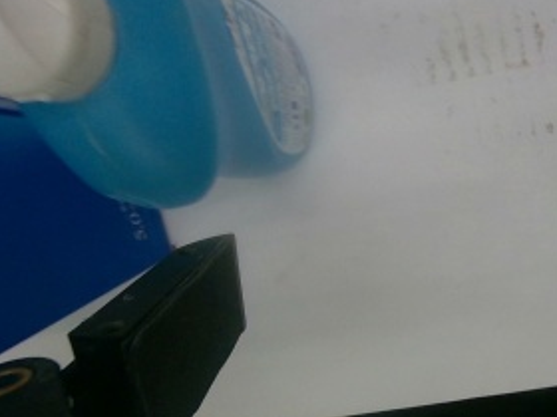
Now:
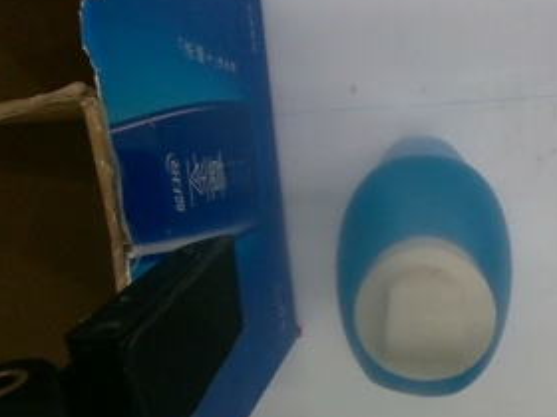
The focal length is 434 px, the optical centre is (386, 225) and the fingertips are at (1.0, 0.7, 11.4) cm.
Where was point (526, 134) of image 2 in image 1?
[365, 1]
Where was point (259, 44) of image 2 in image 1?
out of view
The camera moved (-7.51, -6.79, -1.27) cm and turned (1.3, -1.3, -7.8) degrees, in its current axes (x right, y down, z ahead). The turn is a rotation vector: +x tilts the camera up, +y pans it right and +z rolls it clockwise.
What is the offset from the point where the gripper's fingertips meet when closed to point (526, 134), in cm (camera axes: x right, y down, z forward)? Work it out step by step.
Match in image 1: (365, 1)
Lens distortion: small
With the camera's turn undone = (365, 1) rotated by (-1.3, 1.3, 7.8) degrees = (405, 13)
Disparity in x = 405 − 526 = -121 px
Pixels from centre = 405 − 386 = 19 px
Depth = (focal length × move right − pixels from centre × move ahead) ÷ disparity = (434 × (-7.51) − 19 × (-1.27)) ÷ (-121) = (-3259.34 − (-24.13)) ÷ (-121) = -3235.21 ÷ (-121) = 26.7 cm
Right of the camera = (x − centre x) × depth ÷ focal length = (526 − 386) × 26.7 ÷ 434 = 8.6 cm
Down from the camera = (y − centre y) × depth ÷ focal length = (134 − 225) × 26.7 ÷ 434 = -5.6 cm
From the fingertips = (right, down, depth) − fingertips = (8.6, -5.6, 26.7) − (1.0, 0.7, 11.4) = (7.6, -6.3, 15.3) cm
Between the fingers? no
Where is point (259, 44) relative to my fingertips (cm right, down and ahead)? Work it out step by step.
Match in image 1: out of view, so can't triangulate
Estimated depth ≈ 23.9 cm
Right of the camera = (x − centre x) × depth ÷ focal length = (259 − 386) × 23.9 ÷ 434 = -7.0 cm
Down from the camera = (y − centre y) × depth ÷ focal length = (44 − 225) × 23.9 ÷ 434 = -10.0 cm
From the fingertips = (right, down, depth) − fingertips = (-7.0, -10.0, 23.9) − (1.0, 0.7, 11.4) = (-8.0, -10.7, 12.5) cm
Between the fingers? no
